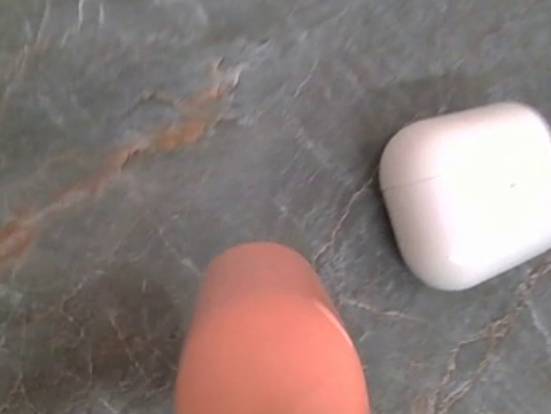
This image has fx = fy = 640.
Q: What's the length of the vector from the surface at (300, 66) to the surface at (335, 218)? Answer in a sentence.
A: They're about 3.9 cm apart.
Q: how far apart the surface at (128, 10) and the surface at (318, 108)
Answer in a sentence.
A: I get 5.2 cm.
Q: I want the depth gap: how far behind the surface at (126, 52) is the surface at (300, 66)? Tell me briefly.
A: 2.5 cm more distance.
